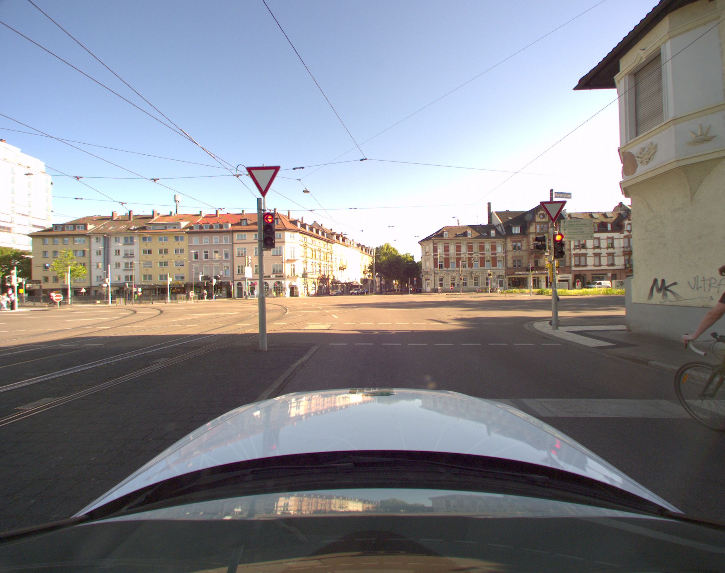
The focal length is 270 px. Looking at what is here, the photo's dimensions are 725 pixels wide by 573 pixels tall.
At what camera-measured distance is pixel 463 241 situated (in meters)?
57.5

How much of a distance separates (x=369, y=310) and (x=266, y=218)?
10.9 metres

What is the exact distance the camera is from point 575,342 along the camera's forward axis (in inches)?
280

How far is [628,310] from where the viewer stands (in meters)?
7.70

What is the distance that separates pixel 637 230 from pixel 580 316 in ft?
18.4

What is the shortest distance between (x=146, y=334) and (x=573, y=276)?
6972cm

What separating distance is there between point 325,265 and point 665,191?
68587mm

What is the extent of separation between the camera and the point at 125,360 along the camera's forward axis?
18.4 ft

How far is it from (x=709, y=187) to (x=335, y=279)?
73802 millimetres

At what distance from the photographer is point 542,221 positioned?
186 feet

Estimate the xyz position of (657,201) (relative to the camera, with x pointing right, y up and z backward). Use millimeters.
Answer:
(7269, 2078, -6805)

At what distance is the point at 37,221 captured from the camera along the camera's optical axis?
79.9 metres

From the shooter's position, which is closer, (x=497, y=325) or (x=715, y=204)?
(x=715, y=204)

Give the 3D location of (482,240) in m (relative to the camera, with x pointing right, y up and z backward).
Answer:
(24.31, 9.22, -57.46)

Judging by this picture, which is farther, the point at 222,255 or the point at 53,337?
the point at 222,255

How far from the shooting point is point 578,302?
20.0 m

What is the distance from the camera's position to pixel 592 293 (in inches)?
1108

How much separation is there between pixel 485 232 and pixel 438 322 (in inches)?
2154

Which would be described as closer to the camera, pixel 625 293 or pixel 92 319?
pixel 625 293

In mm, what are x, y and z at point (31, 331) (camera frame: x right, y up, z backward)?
(-13272, -1815, -10717)

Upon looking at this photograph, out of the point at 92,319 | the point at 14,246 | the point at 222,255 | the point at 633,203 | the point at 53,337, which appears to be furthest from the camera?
the point at 14,246

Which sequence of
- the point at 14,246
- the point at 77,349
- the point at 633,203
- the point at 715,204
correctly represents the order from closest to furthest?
1. the point at 715,204
2. the point at 77,349
3. the point at 633,203
4. the point at 14,246

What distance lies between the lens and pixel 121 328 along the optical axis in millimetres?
10766
